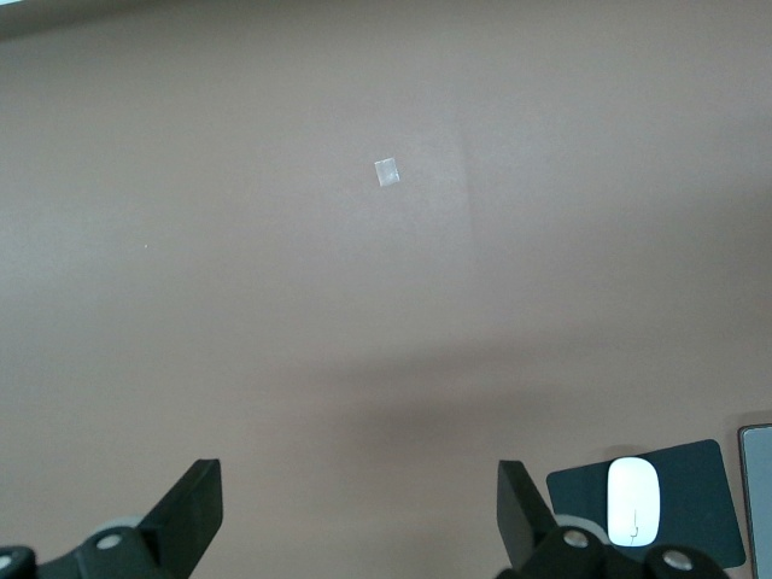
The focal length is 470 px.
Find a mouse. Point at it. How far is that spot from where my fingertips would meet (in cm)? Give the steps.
Where the fingertips would meet: pixel (360, 471), depth ≈ 16.4 cm
Mouse: pixel (633, 481), depth ≈ 54.5 cm
Forward = object depth − fingertip depth = 54.5 − 16.4 = 38.1 cm
Right of the fingertips ≈ 29.8 cm
Down from the fingertips ≈ 15.8 cm
Total distance = √(forward² + right² + down²) = √(38.1² + 29.8² + 15.8²) = 50.9 cm
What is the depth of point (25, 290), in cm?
62.7
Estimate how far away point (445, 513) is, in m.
0.60
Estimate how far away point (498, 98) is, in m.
0.54
